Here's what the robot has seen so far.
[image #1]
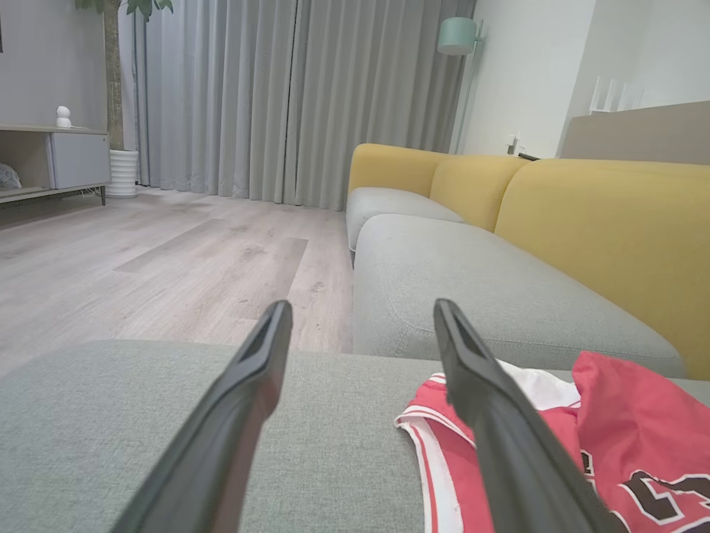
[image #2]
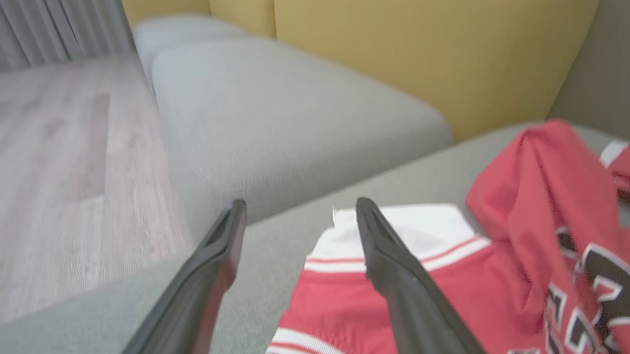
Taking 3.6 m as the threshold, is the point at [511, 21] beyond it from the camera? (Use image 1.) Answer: No
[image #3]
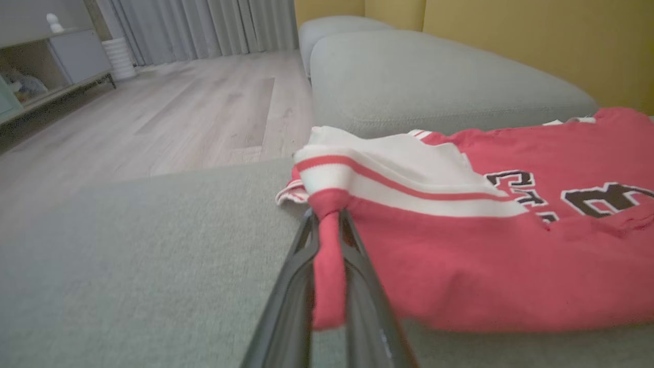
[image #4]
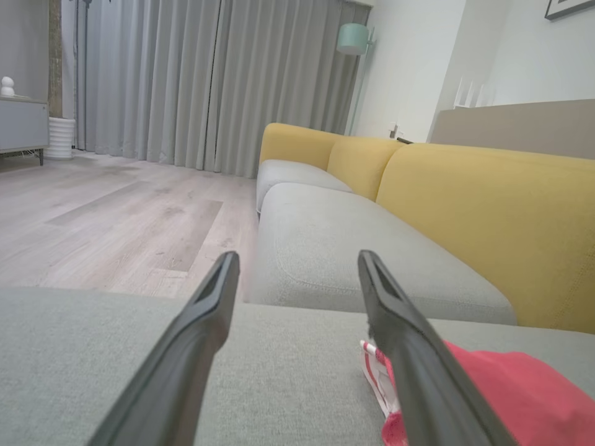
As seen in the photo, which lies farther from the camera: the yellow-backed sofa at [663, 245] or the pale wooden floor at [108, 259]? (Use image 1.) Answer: The farther one is the pale wooden floor.
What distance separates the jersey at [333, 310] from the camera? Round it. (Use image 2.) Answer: Maybe 0.2 m.
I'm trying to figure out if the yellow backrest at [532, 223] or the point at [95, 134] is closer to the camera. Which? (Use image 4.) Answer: The yellow backrest at [532, 223] is in front.
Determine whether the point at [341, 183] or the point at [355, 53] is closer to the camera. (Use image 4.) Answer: The point at [341, 183] is closer.
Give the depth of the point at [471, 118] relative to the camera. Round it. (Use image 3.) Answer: Looks like 0.5 m.
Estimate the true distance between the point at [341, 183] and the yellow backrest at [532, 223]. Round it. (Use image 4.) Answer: Estimated: 1.3 m.
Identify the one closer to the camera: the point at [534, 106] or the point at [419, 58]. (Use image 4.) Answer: Should be the point at [534, 106].
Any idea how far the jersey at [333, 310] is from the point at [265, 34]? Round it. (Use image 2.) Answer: About 1.5 m.
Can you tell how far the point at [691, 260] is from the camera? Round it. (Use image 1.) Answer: Estimated at 0.7 m.
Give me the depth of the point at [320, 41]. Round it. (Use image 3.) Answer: Roughly 1.2 m.
